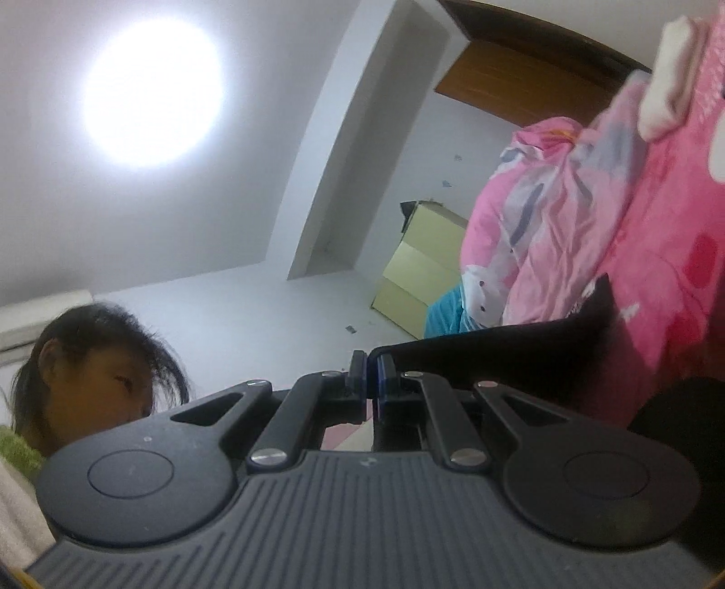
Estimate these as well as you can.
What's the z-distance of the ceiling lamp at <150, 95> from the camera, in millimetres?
1353 millimetres

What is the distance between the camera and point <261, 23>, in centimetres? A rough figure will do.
159 centimetres

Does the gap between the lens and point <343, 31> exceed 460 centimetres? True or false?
False

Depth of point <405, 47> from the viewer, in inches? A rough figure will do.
98 inches

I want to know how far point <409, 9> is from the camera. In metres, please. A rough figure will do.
2.11 metres

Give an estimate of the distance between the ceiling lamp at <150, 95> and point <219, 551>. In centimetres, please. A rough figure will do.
203 centimetres

